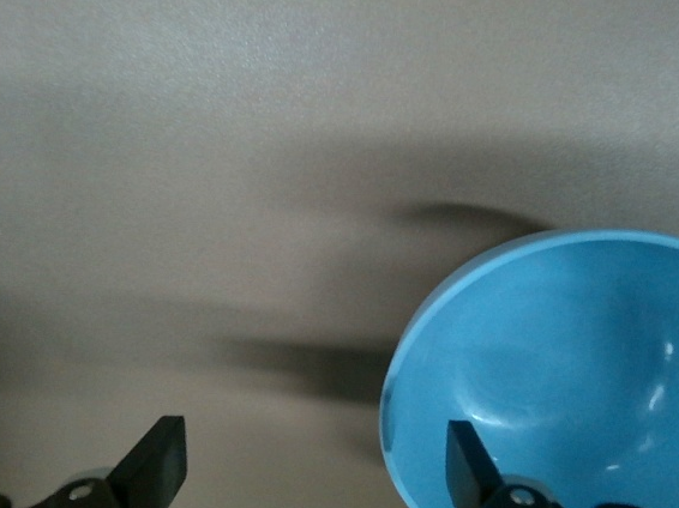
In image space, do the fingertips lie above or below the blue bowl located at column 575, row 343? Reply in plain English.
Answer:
In the photo, the fingertips are below the blue bowl located at column 575, row 343.
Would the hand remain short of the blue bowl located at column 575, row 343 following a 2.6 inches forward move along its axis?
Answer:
no
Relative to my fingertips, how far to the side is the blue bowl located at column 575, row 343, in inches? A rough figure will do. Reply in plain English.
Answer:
It's 4 inches to the right.
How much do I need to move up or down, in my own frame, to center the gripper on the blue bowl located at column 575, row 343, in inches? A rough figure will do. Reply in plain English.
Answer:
Nudge it 1 inch up.
